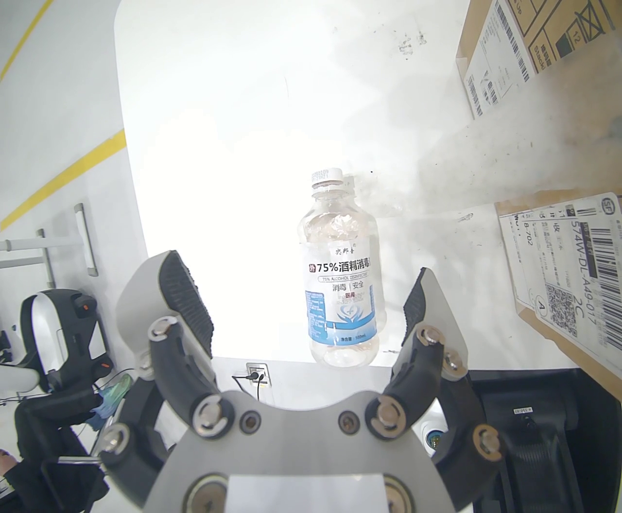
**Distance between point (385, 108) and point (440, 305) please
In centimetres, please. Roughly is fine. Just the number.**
20

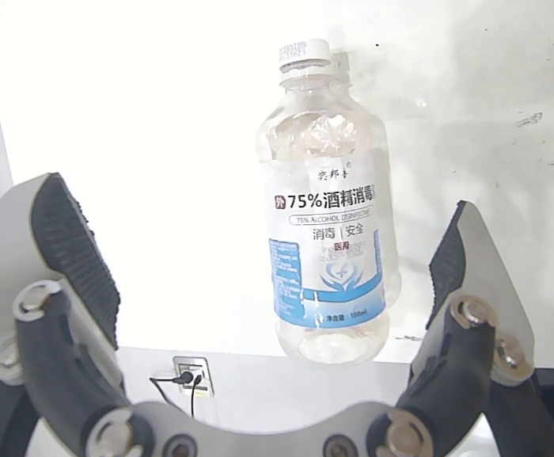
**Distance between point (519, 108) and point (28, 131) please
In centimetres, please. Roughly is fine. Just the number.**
39

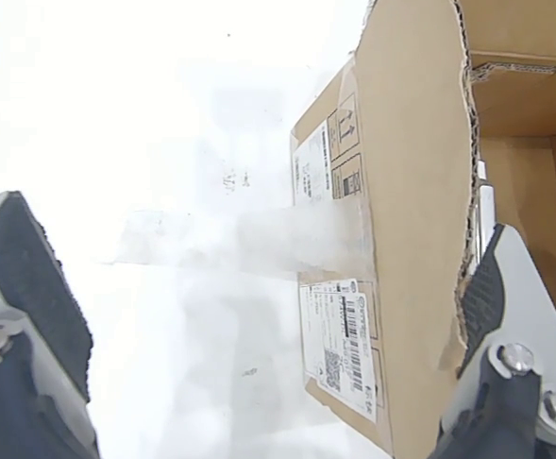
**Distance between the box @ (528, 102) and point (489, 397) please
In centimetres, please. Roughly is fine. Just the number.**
36

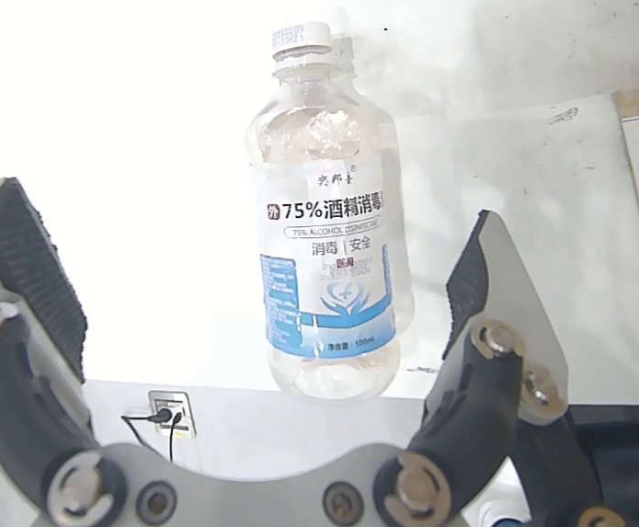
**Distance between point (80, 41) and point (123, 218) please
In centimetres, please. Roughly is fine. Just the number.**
12

